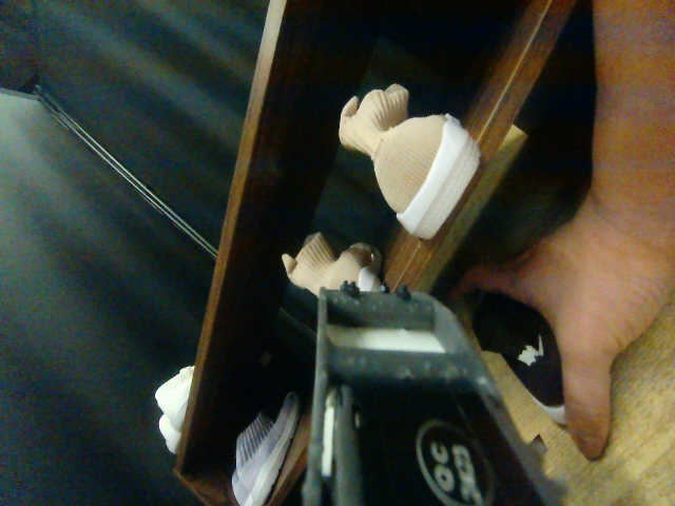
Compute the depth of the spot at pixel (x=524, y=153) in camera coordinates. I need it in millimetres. 363
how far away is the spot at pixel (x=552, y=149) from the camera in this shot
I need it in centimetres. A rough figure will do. 31
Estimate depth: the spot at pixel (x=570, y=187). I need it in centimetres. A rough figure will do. 25
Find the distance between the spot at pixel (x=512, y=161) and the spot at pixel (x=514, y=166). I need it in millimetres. 11
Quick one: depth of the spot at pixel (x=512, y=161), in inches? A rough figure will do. 15
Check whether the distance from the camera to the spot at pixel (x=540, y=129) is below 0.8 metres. Yes.
